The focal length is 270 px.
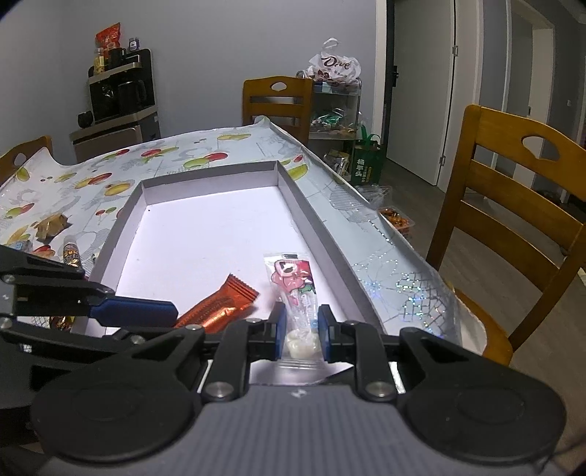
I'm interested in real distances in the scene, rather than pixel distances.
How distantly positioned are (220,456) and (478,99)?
2412mm

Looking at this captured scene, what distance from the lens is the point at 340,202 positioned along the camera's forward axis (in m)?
0.293

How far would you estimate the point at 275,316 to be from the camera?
11.5 centimetres

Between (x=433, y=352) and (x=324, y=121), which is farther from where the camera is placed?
(x=324, y=121)

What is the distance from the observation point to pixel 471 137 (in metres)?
0.528

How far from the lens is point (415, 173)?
2.526m

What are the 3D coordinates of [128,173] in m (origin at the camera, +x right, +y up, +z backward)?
(-0.359, 0.151, -0.479)

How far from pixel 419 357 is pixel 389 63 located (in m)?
2.964

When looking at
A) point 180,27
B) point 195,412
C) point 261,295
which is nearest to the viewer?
point 195,412

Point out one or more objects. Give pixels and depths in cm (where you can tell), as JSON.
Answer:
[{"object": "orange bar", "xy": [219, 304], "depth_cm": 18.1}, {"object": "clear sweet packet", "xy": [293, 282]}, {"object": "brown packet", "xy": [51, 225]}]

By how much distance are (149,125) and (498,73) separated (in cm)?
257.3

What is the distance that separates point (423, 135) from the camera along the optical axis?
2.252 m

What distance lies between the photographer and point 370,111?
1539 millimetres

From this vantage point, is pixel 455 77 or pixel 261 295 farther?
pixel 455 77

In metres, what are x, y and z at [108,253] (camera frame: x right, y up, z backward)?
(-0.174, -0.008, -0.206)

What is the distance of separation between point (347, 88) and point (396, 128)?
1621 mm

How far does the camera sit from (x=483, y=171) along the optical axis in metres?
0.530

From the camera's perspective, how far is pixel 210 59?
3.884 ft
